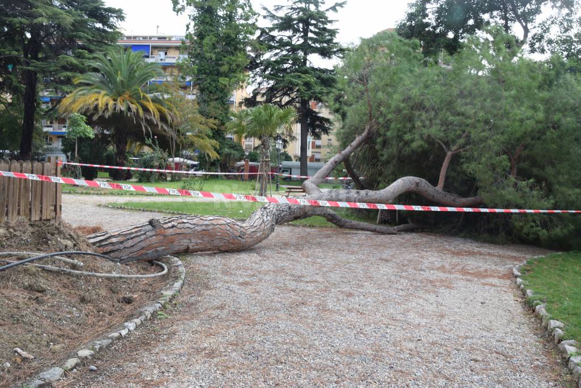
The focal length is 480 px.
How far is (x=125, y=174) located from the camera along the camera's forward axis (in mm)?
30203

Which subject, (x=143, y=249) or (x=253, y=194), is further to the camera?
(x=253, y=194)

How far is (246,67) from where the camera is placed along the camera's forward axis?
37.9 m

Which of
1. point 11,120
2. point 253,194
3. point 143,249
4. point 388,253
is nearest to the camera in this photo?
point 143,249

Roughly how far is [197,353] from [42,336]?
1216mm

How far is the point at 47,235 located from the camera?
5.42 metres

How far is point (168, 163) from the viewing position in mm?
31000

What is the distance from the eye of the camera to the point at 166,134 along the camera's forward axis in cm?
3225

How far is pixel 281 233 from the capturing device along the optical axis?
10.9 metres

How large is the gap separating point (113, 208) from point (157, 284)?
914 cm

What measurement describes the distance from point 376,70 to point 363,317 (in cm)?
798

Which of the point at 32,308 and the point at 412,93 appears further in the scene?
the point at 412,93

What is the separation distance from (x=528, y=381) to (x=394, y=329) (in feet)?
4.02

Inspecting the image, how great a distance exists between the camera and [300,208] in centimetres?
1027

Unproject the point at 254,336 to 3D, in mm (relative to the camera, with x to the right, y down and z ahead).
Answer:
(-302, 1192, 3979)

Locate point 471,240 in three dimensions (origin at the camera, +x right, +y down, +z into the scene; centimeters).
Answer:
(424, 109, 1111)

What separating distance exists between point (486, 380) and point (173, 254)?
16.5 ft

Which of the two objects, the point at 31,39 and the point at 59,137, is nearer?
the point at 31,39

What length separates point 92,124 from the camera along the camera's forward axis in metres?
31.1

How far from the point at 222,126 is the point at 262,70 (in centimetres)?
570

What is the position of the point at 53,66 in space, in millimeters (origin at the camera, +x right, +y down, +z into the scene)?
(-13106, -7015, 26234)

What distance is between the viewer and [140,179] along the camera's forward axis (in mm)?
29438

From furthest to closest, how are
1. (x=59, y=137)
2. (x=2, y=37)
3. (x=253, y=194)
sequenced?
(x=59, y=137) > (x=2, y=37) > (x=253, y=194)
